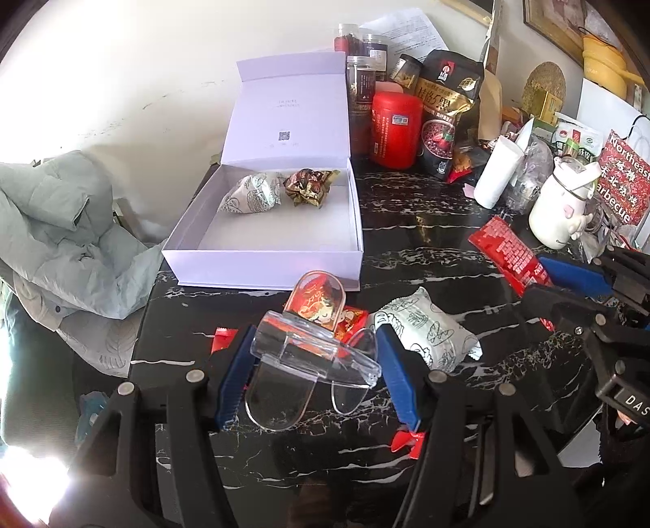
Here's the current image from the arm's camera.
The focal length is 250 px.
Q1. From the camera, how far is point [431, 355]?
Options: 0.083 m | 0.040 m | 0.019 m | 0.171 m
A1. 0.171 m

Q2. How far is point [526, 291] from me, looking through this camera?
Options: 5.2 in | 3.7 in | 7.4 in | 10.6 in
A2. 3.7 in

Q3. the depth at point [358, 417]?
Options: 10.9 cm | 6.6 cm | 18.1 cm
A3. 18.1 cm

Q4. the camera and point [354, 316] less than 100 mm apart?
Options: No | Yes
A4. No

